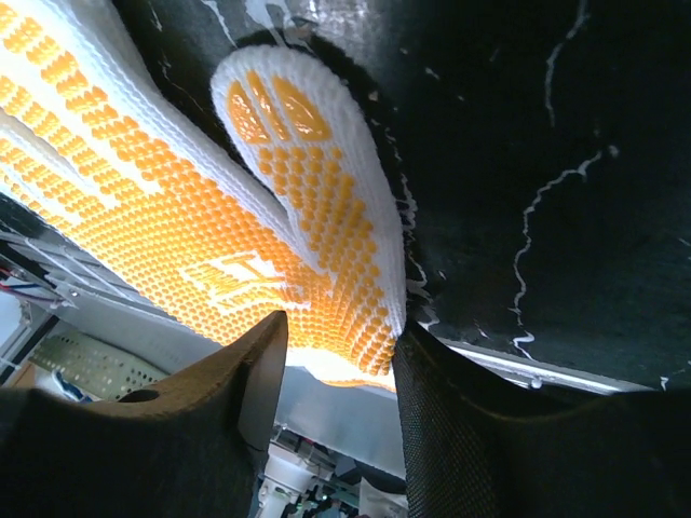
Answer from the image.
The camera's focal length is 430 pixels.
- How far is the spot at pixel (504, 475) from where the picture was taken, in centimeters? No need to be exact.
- Approximately 5 cm.
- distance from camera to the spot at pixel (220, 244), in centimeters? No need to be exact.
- Roughly 13 cm.
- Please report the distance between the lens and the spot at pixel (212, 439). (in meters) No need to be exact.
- It's roughly 0.06 m from the lens.
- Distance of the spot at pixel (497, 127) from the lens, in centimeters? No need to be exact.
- The spot at pixel (497, 127) sits about 7 cm away.
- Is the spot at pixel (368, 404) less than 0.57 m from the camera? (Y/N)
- Y
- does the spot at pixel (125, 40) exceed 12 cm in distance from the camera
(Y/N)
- N
